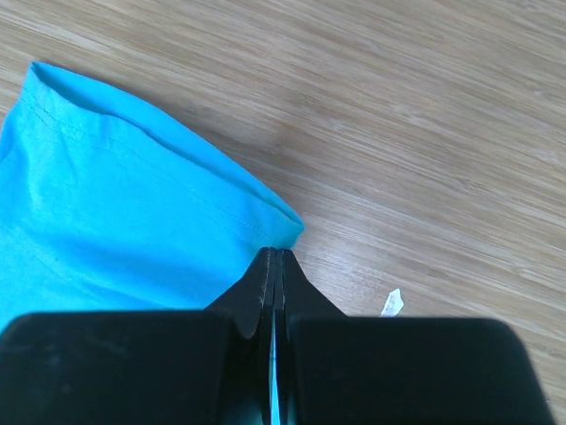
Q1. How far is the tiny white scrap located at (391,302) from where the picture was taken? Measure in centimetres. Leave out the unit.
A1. 21.6

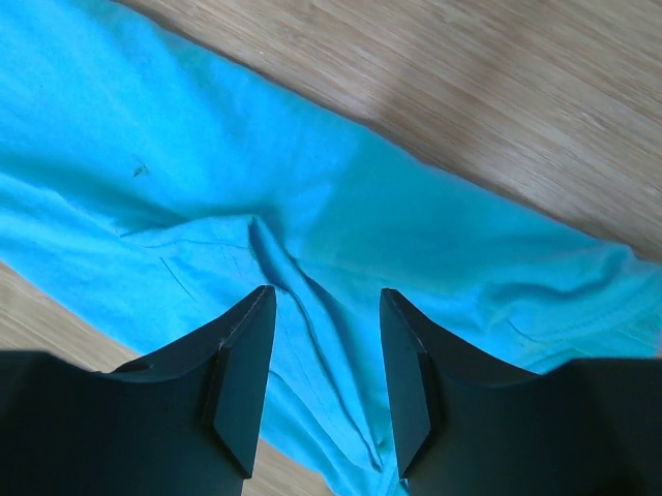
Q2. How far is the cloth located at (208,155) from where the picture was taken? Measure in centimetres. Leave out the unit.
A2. 19.3

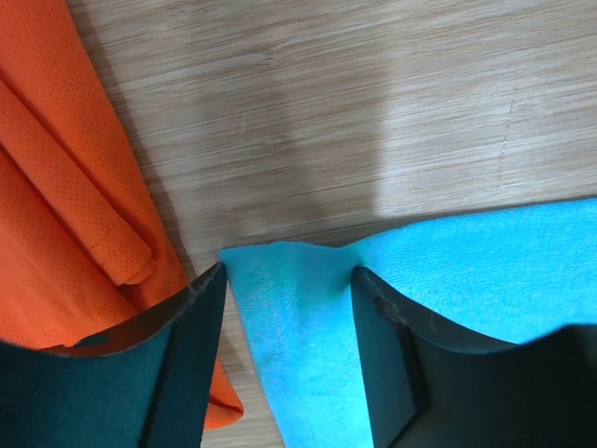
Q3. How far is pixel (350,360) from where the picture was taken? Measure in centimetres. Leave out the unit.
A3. 17.8

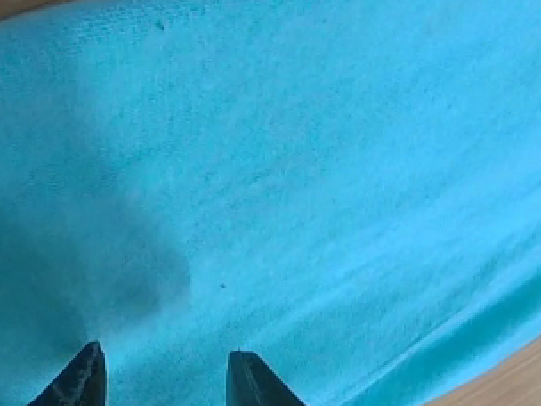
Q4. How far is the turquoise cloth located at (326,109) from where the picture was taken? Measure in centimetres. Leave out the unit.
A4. 14.7

